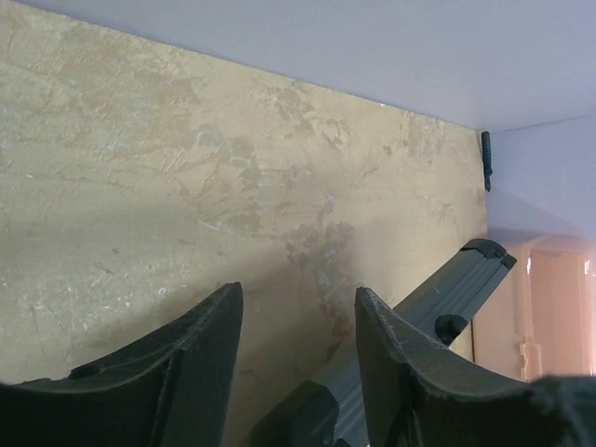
Input: Work out how far point (223,159) is from the camera's viewpoint.
Output: about 39.5 cm
Input: What is the depth value of point (512,241)?
Output: about 90.4 cm
Input: Compute the depth of point (444,83) in camera coordinates.
Output: about 55.0 cm
Input: need distance point (444,83) to point (77,213)
Output: about 48.1 cm
